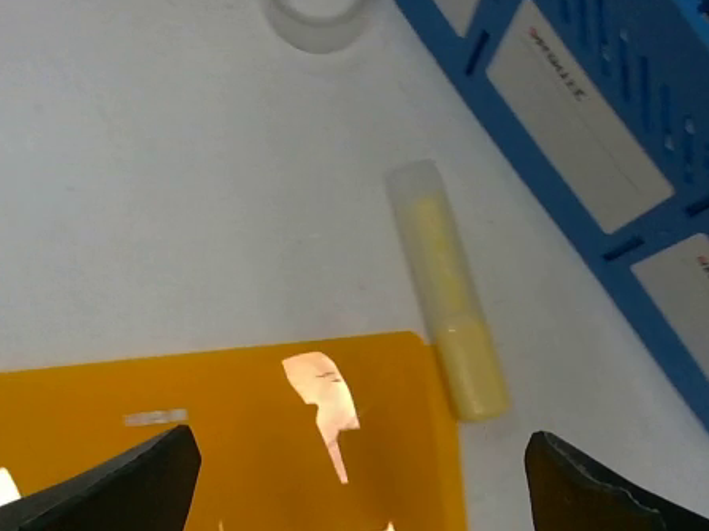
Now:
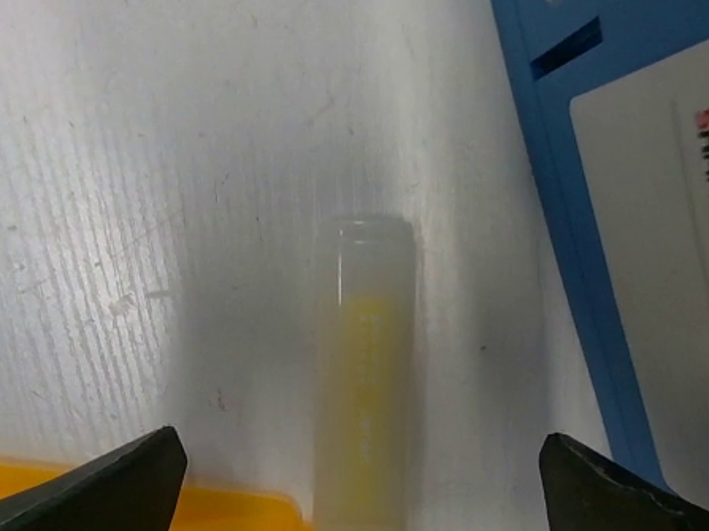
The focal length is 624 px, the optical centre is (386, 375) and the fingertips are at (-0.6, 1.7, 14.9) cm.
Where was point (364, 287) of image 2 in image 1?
[418, 191]
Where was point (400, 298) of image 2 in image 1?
[438, 191]
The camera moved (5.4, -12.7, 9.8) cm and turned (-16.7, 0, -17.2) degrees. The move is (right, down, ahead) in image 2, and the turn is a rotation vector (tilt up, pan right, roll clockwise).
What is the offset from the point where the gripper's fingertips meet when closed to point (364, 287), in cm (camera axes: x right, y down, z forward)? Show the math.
In image 1: (418, 191)
Lens distortion: small
With the camera's turn undone = (418, 191) rotated by (16.7, 0, 17.2) degrees = (513, -8)
Disparity in y = -8 − 287 = -295 px
Pixels from centre = -8 − 375 = -383 px
Depth = (focal length × move down − pixels from centre × move ahead) ÷ disparity = (624 × (-12.7) − (-383) × 9.8) ÷ (-295) = (-7924.8 − (-3753.4)) ÷ (-295) = -4171.4 ÷ (-295) = 14.1 cm
Right of the camera = (x − centre x) × depth ÷ focal length = (364 − 386) × 14.1 ÷ 624 = -0.5 cm
Down from the camera = (y − centre y) × depth ÷ focal length = (287 − 375) × 14.1 ÷ 624 = -2.0 cm
From the fingertips = (right, down, depth) − fingertips = (-0.5, -2.0, 14.1) − (-0.6, 1.7, 14.9) = (0.1, -3.7, -0.8) cm
Would the fingertips close on that exact spot? no
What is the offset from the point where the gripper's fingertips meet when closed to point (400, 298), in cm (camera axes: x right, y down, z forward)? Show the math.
In image 1: (438, 191)
Lens distortion: small
With the camera's turn undone = (438, 191) rotated by (16.7, 0, 17.2) degrees = (534, 0)
Disparity in y = 0 − 298 = -298 px
Pixels from centre = 0 − 375 = -375 px
Depth = (focal length × move down − pixels from centre × move ahead) ÷ disparity = (624 × (-12.7) − (-375) × 9.8) ÷ (-298) = (-7924.8 − (-3675)) ÷ (-298) = -4249.8 ÷ (-298) = 14.3 cm
Right of the camera = (x − centre x) × depth ÷ focal length = (400 − 386) × 14.3 ÷ 624 = 0.3 cm
Down from the camera = (y − centre y) × depth ÷ focal length = (298 − 375) × 14.3 ÷ 624 = -1.8 cm
From the fingertips = (right, down, depth) − fingertips = (0.3, -1.8, 14.3) − (-0.6, 1.7, 14.9) = (0.9, -3.5, -0.6) cm
Would the fingertips close on that exact spot? no
